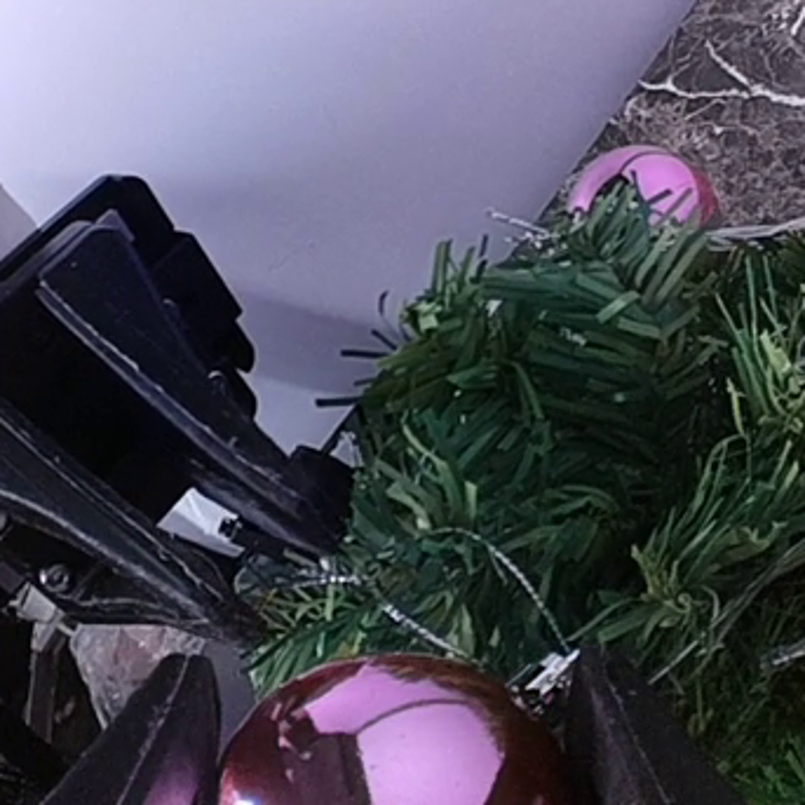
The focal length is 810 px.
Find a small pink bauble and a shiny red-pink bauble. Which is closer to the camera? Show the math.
Small pink bauble: at (663, 172), depth ≈ 21.9 cm
Shiny red-pink bauble: at (397, 752), depth ≈ 7.7 cm
Compare the depths: 7.7 < 21.9
Answer: shiny red-pink bauble
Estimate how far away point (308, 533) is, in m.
0.123
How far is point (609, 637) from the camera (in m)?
0.099
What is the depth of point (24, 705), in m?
2.976
